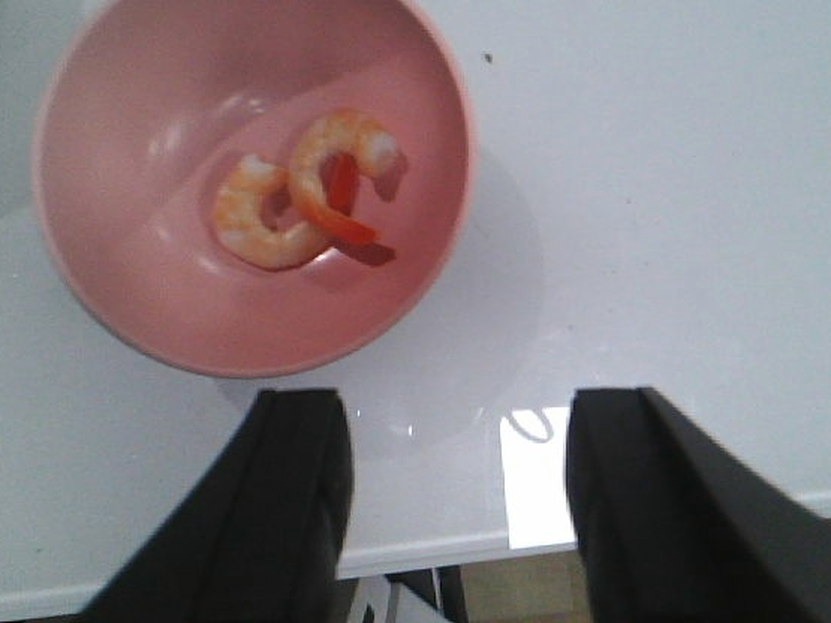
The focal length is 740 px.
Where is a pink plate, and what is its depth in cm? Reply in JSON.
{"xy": [210, 65], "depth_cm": 26.7}
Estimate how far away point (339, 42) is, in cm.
26.6
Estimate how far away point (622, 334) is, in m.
0.284
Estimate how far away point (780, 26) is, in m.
0.291
